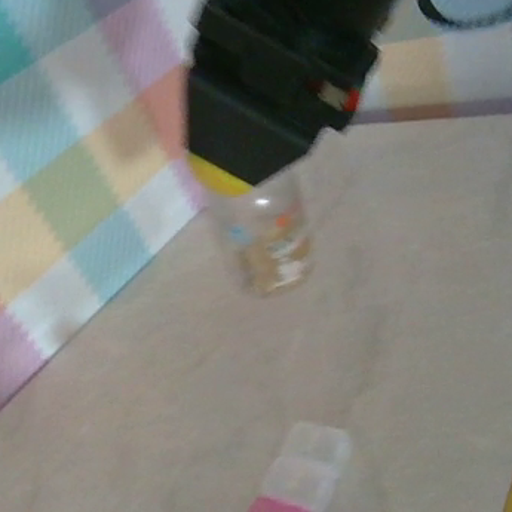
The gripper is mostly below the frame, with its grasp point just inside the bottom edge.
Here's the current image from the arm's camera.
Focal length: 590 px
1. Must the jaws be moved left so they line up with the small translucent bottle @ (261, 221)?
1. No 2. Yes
1
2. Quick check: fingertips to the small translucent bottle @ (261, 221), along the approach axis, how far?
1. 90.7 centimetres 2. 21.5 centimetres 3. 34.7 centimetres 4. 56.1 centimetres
2
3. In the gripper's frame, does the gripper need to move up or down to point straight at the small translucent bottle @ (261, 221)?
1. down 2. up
1
